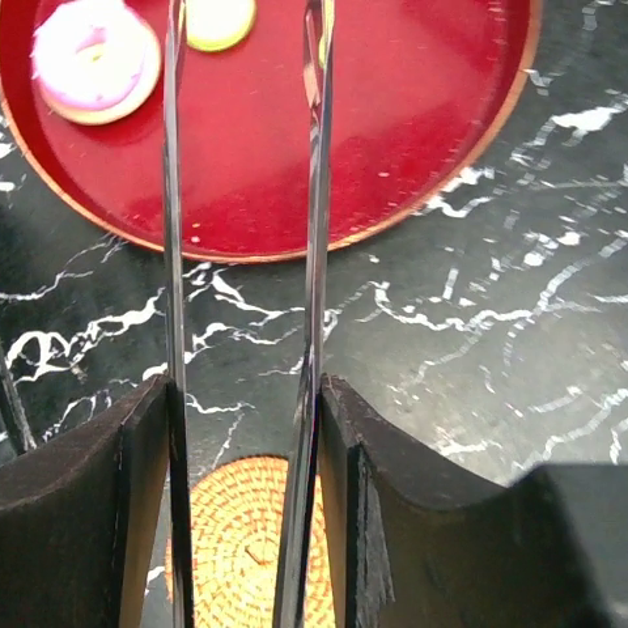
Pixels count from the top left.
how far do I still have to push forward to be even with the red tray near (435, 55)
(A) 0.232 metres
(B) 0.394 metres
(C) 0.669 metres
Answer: A
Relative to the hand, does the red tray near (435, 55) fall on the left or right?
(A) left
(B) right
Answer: B
